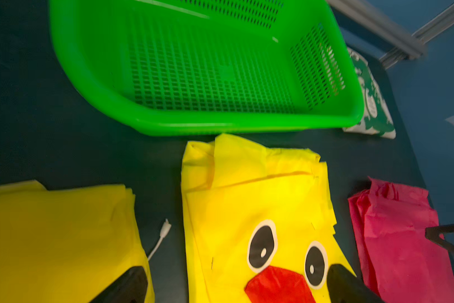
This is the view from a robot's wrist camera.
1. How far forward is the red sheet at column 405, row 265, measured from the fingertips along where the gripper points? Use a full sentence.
The approach depth from the fingertips to the red sheet at column 405, row 265 is about 6.0 inches.
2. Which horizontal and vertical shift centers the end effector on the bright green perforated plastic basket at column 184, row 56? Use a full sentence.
The alignment correction needed for the bright green perforated plastic basket at column 184, row 56 in the tool frame is 3.2 inches to the left and 3.3 inches up.
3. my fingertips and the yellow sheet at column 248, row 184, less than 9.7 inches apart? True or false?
True.
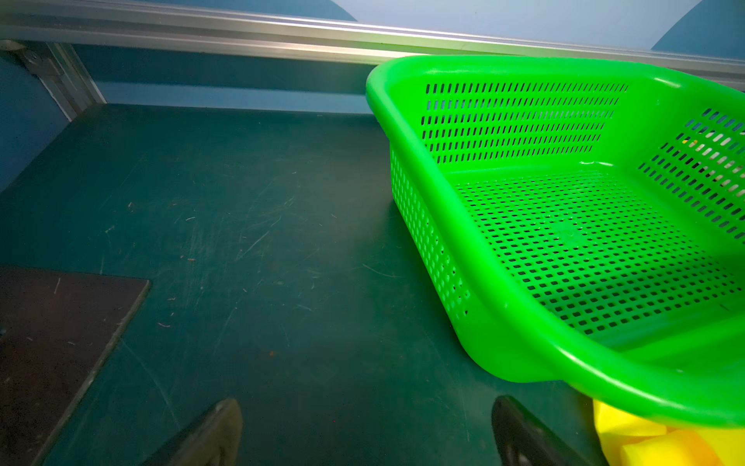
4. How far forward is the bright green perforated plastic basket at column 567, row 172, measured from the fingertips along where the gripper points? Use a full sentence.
The approach depth from the fingertips to the bright green perforated plastic basket at column 567, row 172 is about 10.3 inches.
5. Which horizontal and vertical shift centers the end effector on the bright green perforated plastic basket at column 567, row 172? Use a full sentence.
The alignment correction needed for the bright green perforated plastic basket at column 567, row 172 in the tool frame is 9.7 inches to the right and 0.5 inches up.
